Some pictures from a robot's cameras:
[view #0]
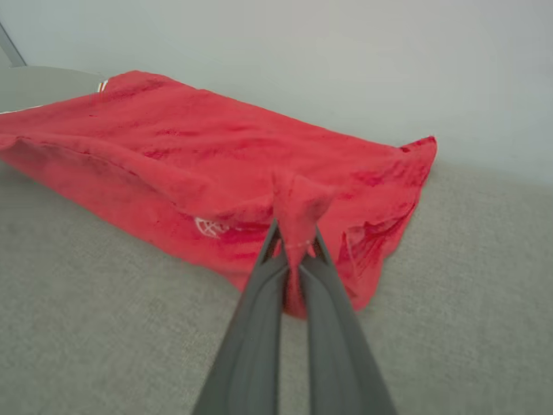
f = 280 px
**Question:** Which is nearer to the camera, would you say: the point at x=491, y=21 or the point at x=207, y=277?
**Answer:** The point at x=207, y=277, it seems.

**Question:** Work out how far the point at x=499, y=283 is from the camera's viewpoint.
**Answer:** Estimated at 19.5 centimetres.

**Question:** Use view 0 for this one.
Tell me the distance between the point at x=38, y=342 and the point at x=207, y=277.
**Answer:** 11.0 centimetres

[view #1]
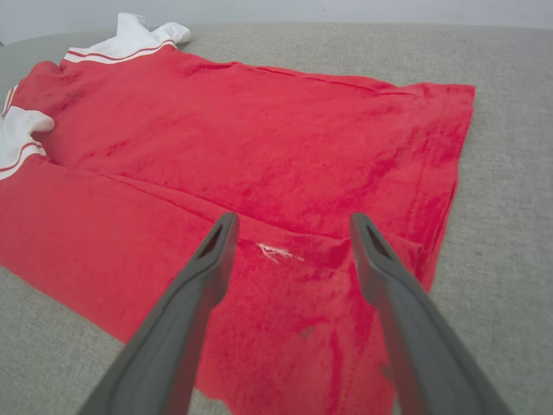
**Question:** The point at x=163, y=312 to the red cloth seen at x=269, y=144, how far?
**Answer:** 15.2 centimetres

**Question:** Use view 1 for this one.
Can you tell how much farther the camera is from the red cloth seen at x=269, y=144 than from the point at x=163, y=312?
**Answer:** Around 13.3 centimetres, I think.

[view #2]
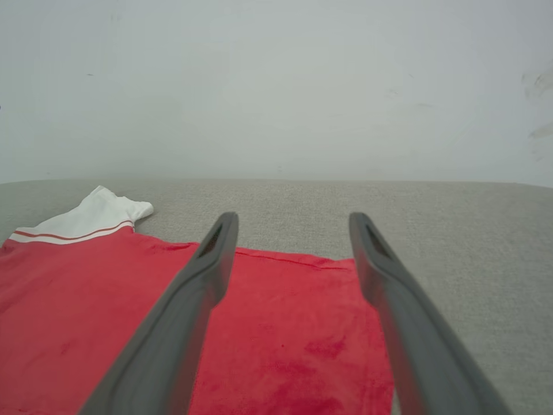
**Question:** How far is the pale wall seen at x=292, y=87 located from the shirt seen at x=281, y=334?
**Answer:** They're about 43.3 centimetres apart.

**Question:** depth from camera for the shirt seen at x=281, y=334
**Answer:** Close to 20.9 centimetres.

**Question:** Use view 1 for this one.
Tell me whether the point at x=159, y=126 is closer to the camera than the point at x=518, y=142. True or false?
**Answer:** false

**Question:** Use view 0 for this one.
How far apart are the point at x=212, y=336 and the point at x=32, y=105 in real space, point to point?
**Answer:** approx 45.7 centimetres

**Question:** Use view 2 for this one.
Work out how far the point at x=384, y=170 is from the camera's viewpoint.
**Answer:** Its depth is about 55.4 centimetres.

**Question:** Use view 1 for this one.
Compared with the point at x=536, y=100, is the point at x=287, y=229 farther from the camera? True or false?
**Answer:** false

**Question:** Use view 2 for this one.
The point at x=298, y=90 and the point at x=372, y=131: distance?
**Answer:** Estimated: 15.9 centimetres.

